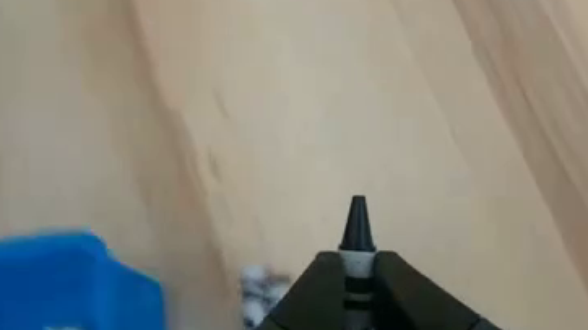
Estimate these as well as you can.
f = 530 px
### Depth check: which is nearer the camera, the spot at (101, 278) or the spot at (327, 236)?
[A] the spot at (327, 236) [B] the spot at (101, 278)
[B] the spot at (101, 278)

### Out of the spot at (267, 187) and the spot at (2, 247), which is closer in?
[A] the spot at (2, 247) [B] the spot at (267, 187)
[A] the spot at (2, 247)

### Which of the spot at (75, 267) and the spot at (364, 191) is at the greater distance from the camera?
[A] the spot at (364, 191) [B] the spot at (75, 267)
[A] the spot at (364, 191)

